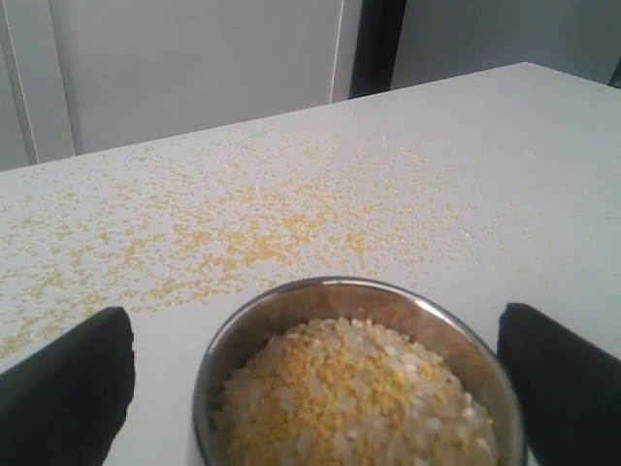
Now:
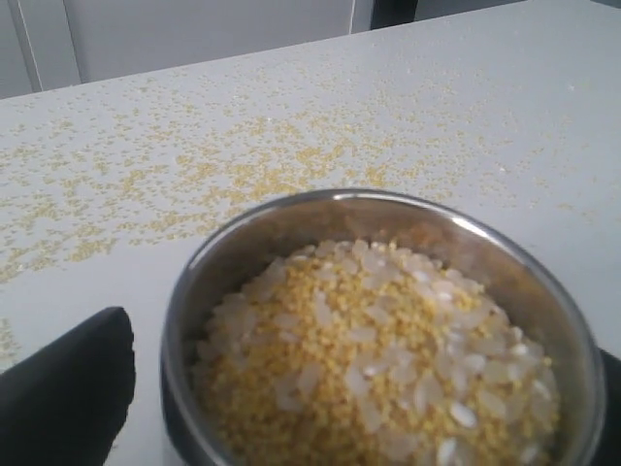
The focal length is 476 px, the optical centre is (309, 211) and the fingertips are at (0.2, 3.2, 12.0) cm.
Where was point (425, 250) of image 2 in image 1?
[395, 326]
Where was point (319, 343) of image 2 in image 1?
[312, 411]
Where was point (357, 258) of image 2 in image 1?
[340, 335]
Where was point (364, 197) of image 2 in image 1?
[347, 283]
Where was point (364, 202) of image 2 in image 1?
[346, 287]
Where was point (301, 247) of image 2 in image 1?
[294, 325]
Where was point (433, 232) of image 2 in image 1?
[401, 311]
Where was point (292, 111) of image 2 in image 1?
[278, 179]
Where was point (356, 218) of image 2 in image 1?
[338, 299]
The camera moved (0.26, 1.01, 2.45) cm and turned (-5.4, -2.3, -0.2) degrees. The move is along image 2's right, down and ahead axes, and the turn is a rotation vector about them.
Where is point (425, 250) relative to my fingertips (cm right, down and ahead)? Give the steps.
Match in image 1: (395, 326)
Lens distortion: small
Without the rotation = (395, 326) rotated by (5.4, 2.3, 0.2) degrees = (413, 280)
Parallax in y = 280 - 250 = 30 px
Pixels from centre = 280 - 211 = 69 px
Depth = (focal length * move down - pixels from centre * move ahead) / parallax = (476 * 1.01 - 69 * 2.45) / 30 = (480.76 - 169.05) / 30 = 311.71 / 30 = 10.4 cm
Right of the camera = (x - centre x) * depth / focal length = (425 - 309) * 10.4 / 476 = 2.5 cm
Down from the camera = (y - centre y) * depth / focal length = (250 - 211) * 10.4 / 476 = 0.9 cm
From the fingertips = (right, down, depth) - fingertips = (2.5, 0.9, 10.4) - (0.2, 3.2, 12.0) = (2.3, -2.3, -1.6) cm
Between the fingers? no
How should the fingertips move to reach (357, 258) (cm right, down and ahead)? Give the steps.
Match in image 1: (340, 335)
Lens distortion: small
Without the rotation = (340, 335) rotated by (5.4, 2.3, 0.2) degrees = (358, 289)
Parallax in y = 289 - 258 = 31 px
Pixels from centre = 289 - 211 = 78 px
Depth = (focal length * move down - pixels from centre * move ahead) / parallax = (476 * 1.01 - 78 * 2.45) / 31 = (480.76 - 191.1) / 31 = 289.66 / 31 = 9.3 cm
Right of the camera = (x - centre x) * depth / focal length = (357 - 309) * 9.3 / 476 = 0.9 cm
Down from the camera = (y - centre y) * depth / focal length = (258 - 211) * 9.3 / 476 = 0.9 cm
From the fingertips = (right, down, depth) - fingertips = (0.9, 0.9, 9.3) - (0.2, 3.2, 12.0) = (0.7, -2.3, -2.7) cm
Between the fingers? no
